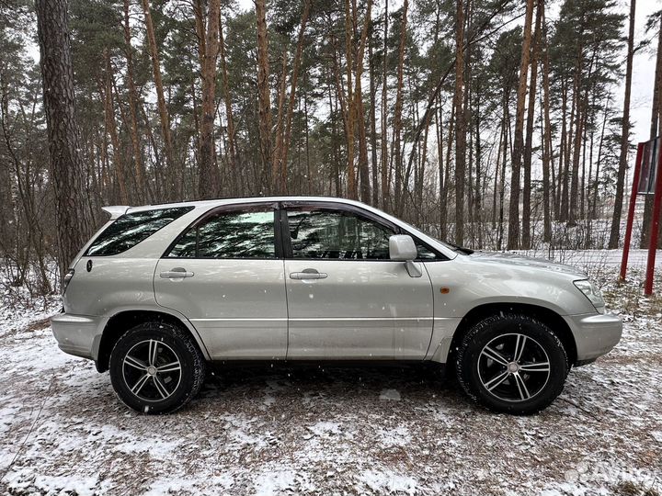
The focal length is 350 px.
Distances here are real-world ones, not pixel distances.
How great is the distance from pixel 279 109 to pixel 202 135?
8.18 meters

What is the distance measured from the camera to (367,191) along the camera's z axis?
1436 cm

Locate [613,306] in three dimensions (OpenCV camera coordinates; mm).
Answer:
(4505, 930, 5594)

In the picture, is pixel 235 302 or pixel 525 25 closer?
pixel 235 302

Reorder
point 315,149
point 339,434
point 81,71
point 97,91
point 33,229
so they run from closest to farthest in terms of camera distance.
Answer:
point 339,434 < point 33,229 < point 81,71 < point 97,91 < point 315,149

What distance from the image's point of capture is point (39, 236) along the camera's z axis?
304 inches

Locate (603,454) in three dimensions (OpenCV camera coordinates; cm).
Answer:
(179, 135, 230)

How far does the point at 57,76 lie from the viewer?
17.8 ft

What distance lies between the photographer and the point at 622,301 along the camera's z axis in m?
5.81

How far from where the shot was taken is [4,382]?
11.9 ft

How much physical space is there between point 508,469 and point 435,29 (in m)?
18.9

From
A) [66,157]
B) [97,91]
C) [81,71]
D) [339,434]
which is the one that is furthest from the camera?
[97,91]

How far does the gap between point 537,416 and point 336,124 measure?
2081 cm

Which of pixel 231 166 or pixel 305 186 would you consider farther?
pixel 305 186

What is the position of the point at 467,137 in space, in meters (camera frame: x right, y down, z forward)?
(9.46, -7.68, 24.33)

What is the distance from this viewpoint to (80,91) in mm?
17656

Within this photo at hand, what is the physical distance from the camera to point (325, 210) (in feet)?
9.77

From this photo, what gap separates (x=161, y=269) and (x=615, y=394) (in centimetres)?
399

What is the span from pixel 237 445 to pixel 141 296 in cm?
133

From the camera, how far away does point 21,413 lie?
9.75 feet

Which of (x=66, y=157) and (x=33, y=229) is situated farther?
(x=33, y=229)

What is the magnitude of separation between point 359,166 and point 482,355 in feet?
41.9

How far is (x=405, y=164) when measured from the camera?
26141mm
